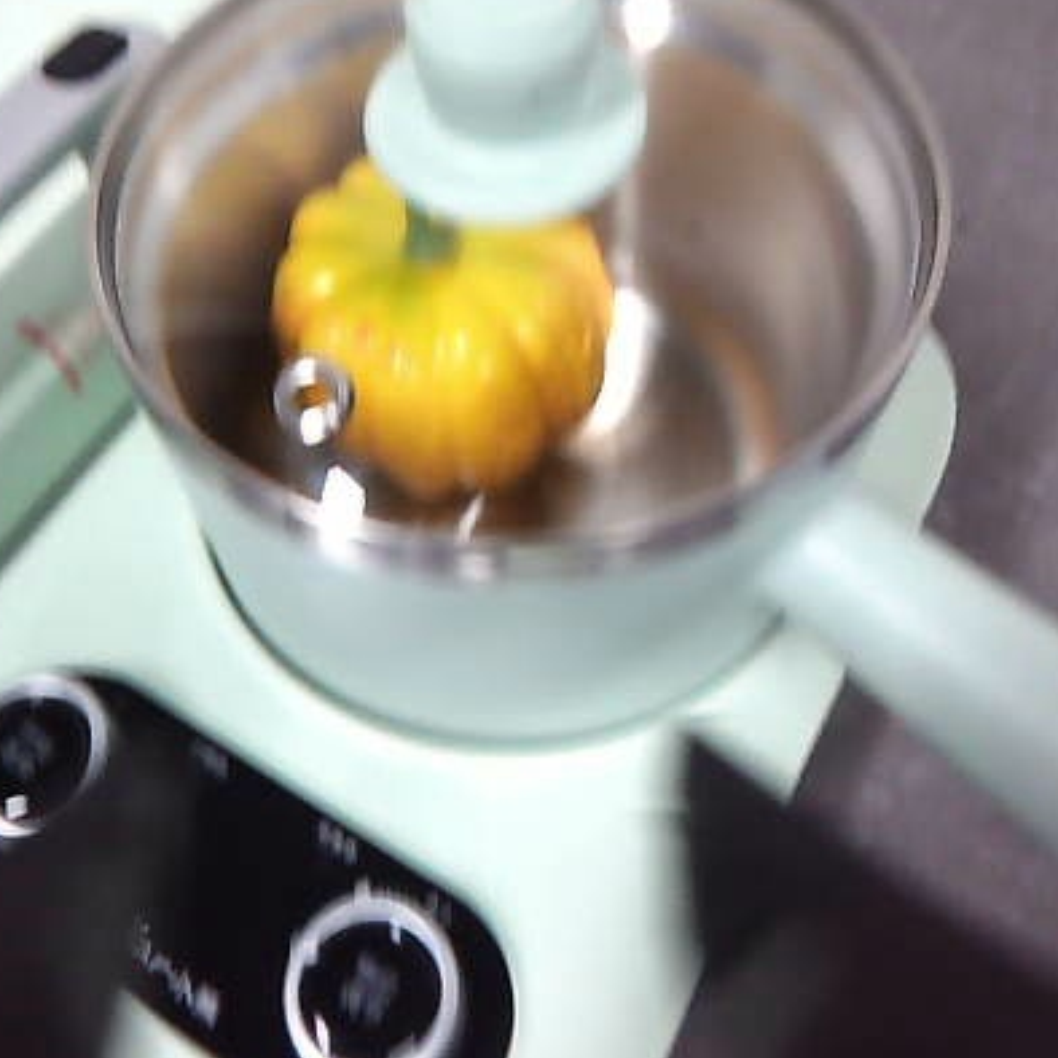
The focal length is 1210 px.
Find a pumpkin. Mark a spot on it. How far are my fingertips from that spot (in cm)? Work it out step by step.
Where the fingertips would meet: at (420, 764), depth ≈ 12.3 cm
Pumpkin: at (471, 337), depth ≈ 26.2 cm
Ahead = object depth − fingertip depth = 26.2 − 12.3 = 13.9 cm
Right of the fingertips ≈ 1.2 cm
Down from the fingertips ≈ -5.9 cm
Total distance = √(ahead² + right² + down²) = √(13.9² + 1.2² + (-5.9)²) = 15.1 cm
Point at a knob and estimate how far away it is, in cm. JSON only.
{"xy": [374, 976], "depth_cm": 22.2}
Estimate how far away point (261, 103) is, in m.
0.271
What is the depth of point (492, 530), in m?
0.296
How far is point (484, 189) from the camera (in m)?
0.205
